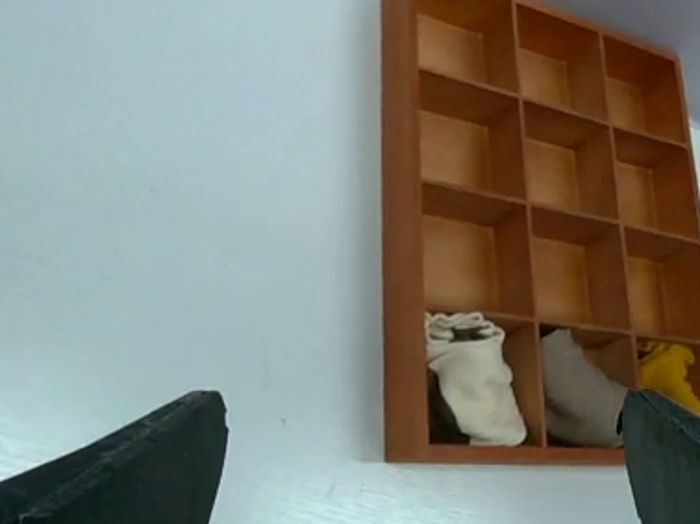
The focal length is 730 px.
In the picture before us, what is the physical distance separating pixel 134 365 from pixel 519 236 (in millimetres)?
258

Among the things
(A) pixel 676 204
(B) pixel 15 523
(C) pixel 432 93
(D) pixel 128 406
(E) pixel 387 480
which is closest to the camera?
(B) pixel 15 523

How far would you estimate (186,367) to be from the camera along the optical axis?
1.383ft

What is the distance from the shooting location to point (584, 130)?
0.554 meters

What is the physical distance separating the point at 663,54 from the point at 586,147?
4.54 inches

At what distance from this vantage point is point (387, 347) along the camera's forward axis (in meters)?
0.460

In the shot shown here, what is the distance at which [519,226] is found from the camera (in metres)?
0.493

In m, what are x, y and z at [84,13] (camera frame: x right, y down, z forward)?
(-0.155, -0.146, 0.468)

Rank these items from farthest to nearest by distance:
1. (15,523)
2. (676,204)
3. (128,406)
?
(676,204) > (128,406) > (15,523)

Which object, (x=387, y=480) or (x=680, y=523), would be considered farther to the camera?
(x=387, y=480)

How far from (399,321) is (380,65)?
0.656ft

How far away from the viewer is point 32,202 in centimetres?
42.2

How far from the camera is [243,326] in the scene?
1.447 ft

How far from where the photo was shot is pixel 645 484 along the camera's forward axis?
12.5cm

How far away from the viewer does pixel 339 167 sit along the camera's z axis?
50.1 cm

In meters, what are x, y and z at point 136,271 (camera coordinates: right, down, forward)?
(-0.119, 0.006, 0.430)

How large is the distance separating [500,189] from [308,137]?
14.1cm

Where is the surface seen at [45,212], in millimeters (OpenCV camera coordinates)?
(-164, -26, 422)

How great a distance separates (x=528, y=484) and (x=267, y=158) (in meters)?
0.278

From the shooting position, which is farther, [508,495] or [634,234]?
[634,234]

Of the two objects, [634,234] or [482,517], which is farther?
[634,234]

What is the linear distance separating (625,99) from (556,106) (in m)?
0.114

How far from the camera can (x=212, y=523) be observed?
1.305ft
